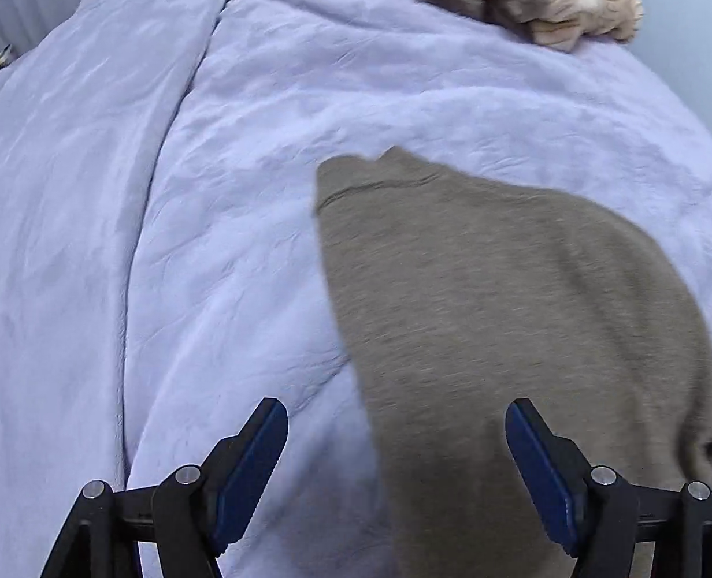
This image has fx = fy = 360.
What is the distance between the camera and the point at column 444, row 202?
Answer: ~21.3 centimetres
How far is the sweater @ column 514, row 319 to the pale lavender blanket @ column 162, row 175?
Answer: ~27.6 centimetres
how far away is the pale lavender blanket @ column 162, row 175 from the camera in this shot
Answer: ~25.0 centimetres
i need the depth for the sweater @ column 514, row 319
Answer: ~17.9 centimetres
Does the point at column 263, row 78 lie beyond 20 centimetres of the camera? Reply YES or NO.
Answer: YES
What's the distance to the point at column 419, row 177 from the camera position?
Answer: ~22.0 centimetres
